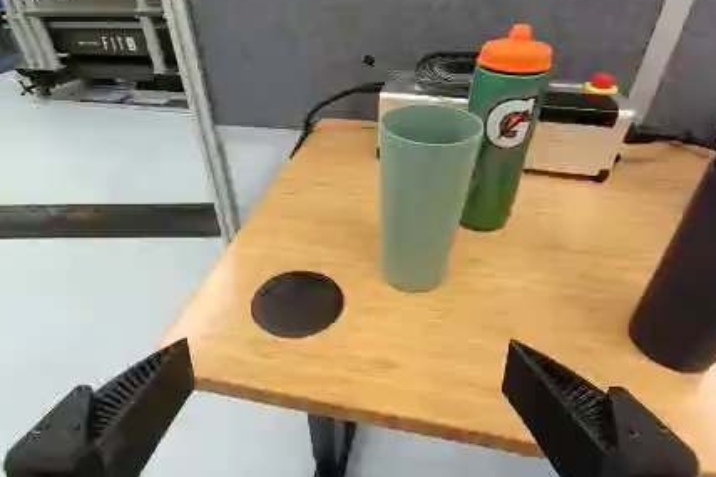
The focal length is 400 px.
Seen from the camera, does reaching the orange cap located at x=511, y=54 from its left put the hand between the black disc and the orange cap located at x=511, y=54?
yes

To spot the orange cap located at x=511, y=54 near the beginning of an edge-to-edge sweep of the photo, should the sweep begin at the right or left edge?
right

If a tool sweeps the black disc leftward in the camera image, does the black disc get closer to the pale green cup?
no

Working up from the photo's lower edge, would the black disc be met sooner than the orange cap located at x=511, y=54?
yes

